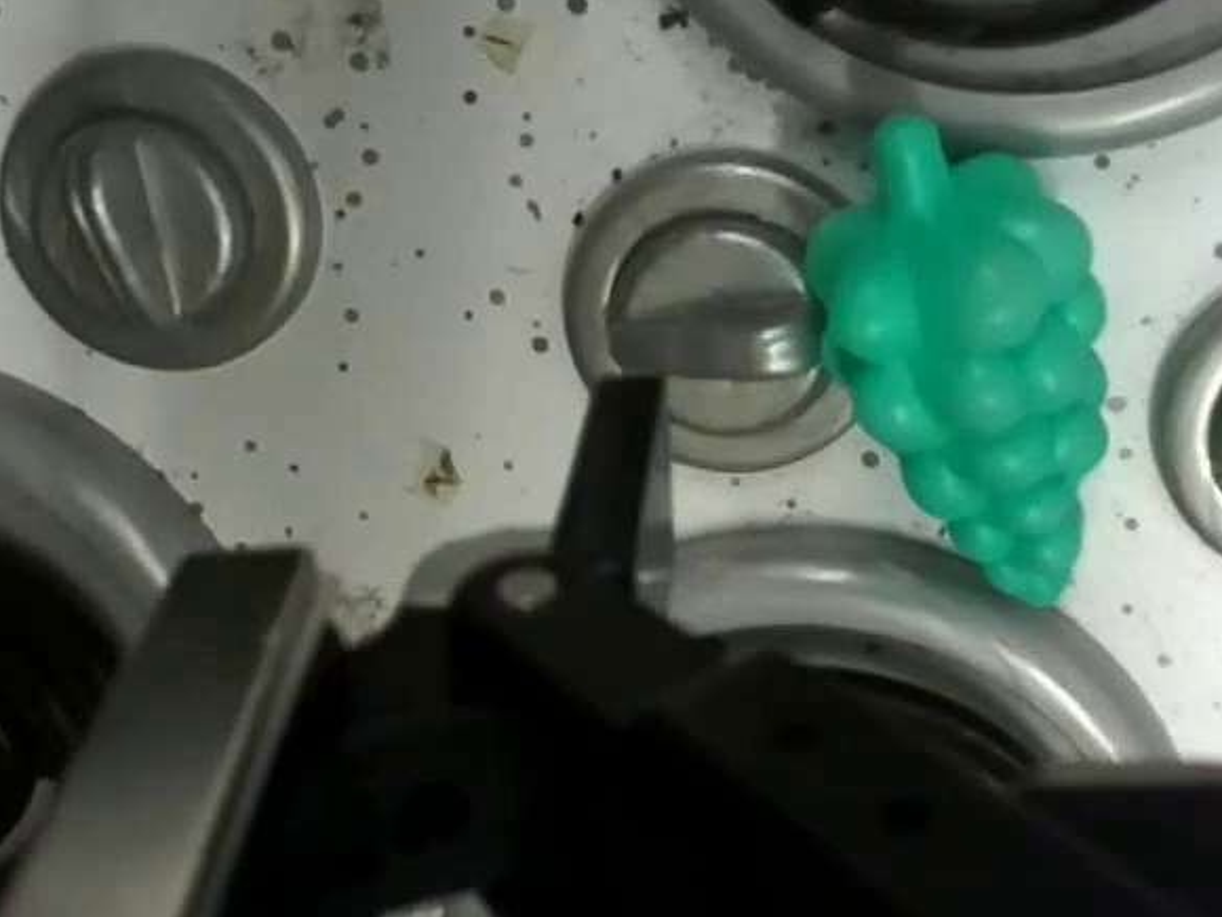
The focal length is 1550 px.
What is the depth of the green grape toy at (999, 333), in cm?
22.0
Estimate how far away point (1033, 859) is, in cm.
7.8
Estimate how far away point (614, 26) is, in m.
0.24
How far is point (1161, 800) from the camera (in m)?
0.09
